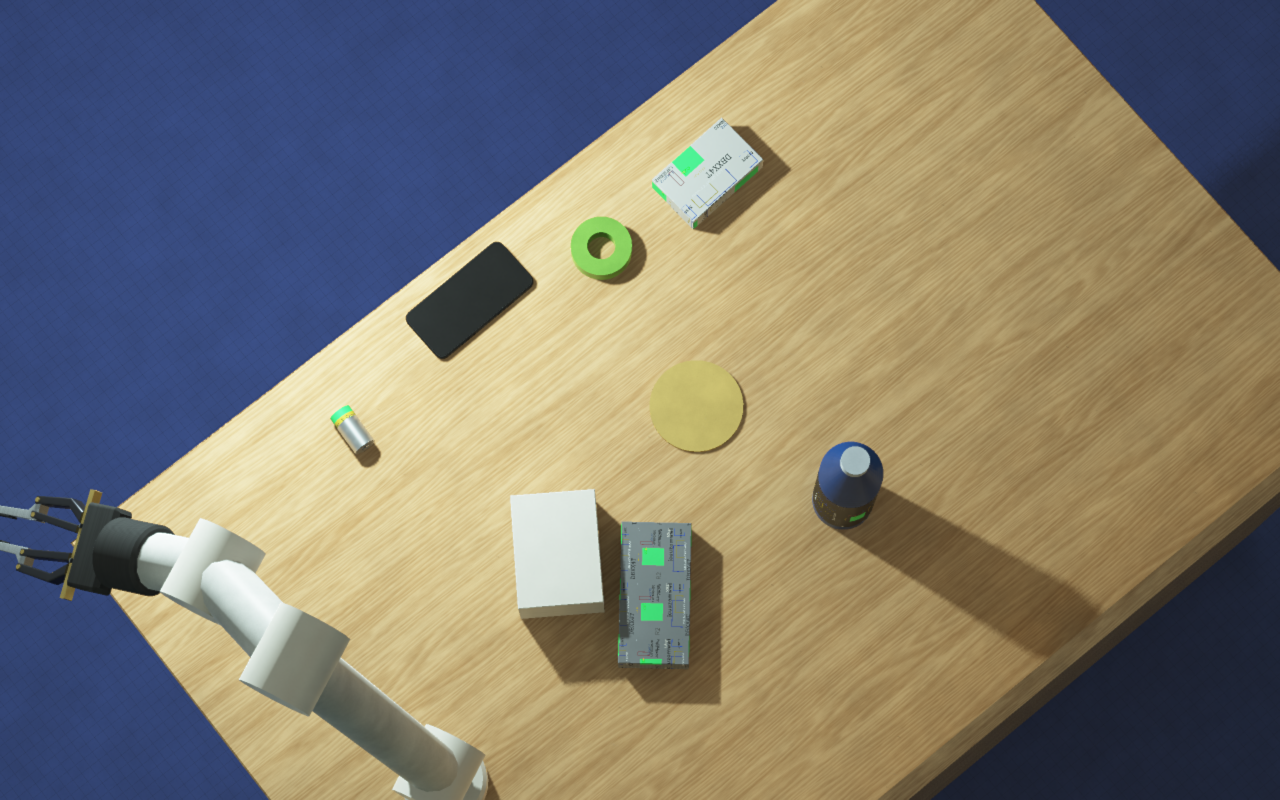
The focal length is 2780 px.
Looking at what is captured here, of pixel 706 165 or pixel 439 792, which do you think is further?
pixel 706 165

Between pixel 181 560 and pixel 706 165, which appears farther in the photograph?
pixel 706 165

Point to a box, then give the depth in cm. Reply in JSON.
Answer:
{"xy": [557, 554], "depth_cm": 299.6}

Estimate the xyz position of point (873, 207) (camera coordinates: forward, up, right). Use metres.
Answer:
(3.158, 0.219, 0.265)

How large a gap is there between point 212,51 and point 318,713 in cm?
175.4

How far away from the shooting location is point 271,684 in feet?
7.902

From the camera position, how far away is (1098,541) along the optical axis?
306.5 centimetres

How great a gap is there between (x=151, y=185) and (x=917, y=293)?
4.462ft

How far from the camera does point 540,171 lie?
13.181 ft

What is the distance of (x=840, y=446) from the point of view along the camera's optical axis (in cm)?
294.0

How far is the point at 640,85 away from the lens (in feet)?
13.282

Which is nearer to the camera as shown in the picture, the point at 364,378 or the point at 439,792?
the point at 439,792

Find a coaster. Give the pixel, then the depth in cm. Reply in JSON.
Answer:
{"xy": [696, 406], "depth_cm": 309.9}

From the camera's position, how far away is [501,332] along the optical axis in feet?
10.253

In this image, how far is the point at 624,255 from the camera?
312.6cm

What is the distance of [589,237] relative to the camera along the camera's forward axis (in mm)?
3131

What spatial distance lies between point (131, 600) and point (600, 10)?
1.387 metres

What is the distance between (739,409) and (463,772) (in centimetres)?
52.3

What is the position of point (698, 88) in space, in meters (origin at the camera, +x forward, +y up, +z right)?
(3.194, 0.358, 0.067)
